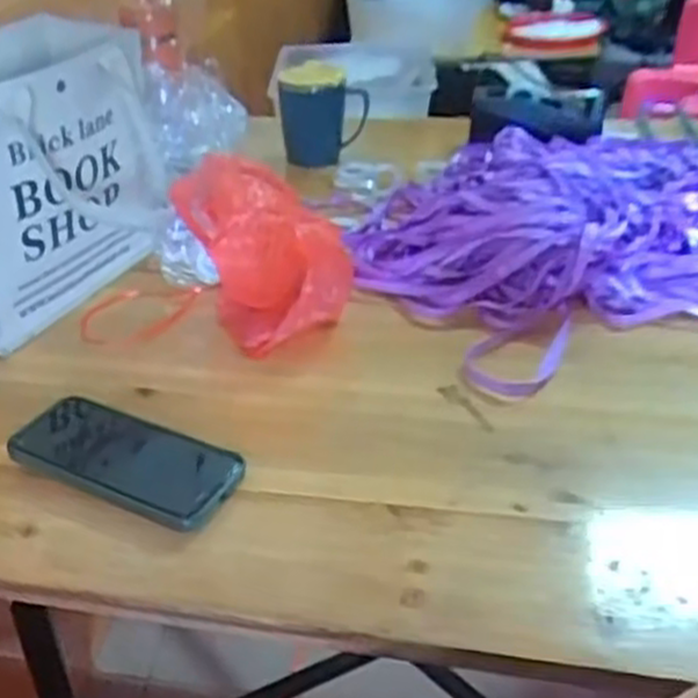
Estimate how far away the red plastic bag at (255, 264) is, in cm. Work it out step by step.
Endpoints: (211, 153), (291, 338)
True size ≈ 16.7 cm
Size in the image = √((291 - 211)² + (338 - 153)²) = 202 px
Focal length ≈ 890 px
Distance = focal length · true size / size in the image = 890 · 16.7 / 202 = 73.6 cm
